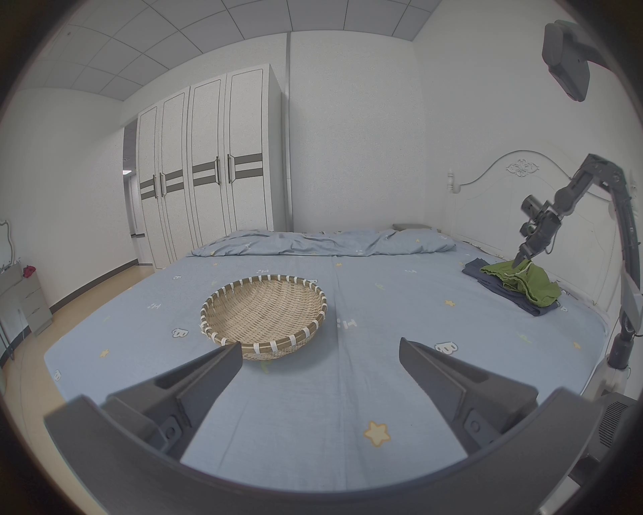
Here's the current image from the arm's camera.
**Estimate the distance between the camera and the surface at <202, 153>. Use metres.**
1.18 m

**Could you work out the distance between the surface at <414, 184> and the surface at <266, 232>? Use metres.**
1.69 m

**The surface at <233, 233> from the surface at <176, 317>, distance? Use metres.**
0.95 m

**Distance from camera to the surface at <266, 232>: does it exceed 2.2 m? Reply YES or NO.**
NO

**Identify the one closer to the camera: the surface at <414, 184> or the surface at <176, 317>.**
the surface at <176, 317>

